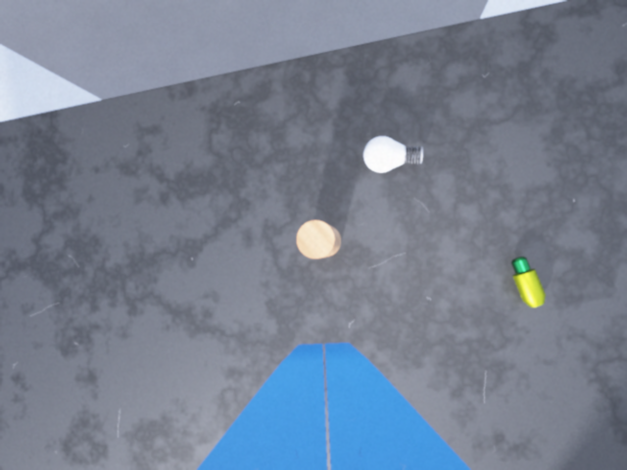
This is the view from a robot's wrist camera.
How far must the arm move sideways so the gripper is aligned with the bulb near (390, 154)? (in inches)

right 2.6 inches

Where along the depth axis is the point at (626, 168), counting from the camera? (in inches)

14.9 inches

What is the separation between the fingertips and the plug near (528, 282)? (in inches)

12.1 inches

Let me know the depth of the bulb near (390, 154). (in inches)

14.9 inches

remaining gripper advance to the cylinder near (317, 239)? (in inches)

8.6 inches

